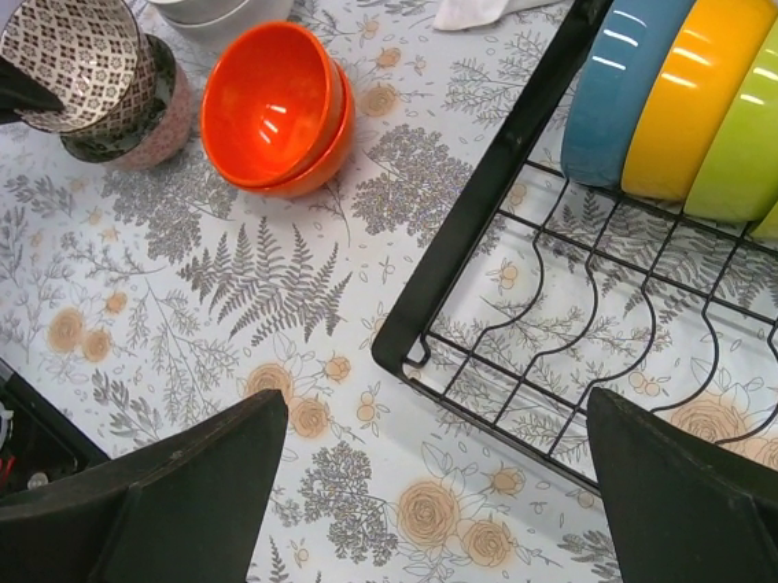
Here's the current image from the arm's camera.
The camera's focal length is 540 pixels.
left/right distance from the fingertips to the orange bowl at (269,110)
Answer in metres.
0.127 m left or so.

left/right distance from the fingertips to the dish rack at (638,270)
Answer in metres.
0.116 m right or so.

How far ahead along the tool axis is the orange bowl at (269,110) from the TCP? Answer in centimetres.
Looks like 30.3 cm.

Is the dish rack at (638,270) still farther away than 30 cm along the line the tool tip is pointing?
No

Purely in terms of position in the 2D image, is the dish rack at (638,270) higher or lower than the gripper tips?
The dish rack at (638,270) is higher in the 2D image.

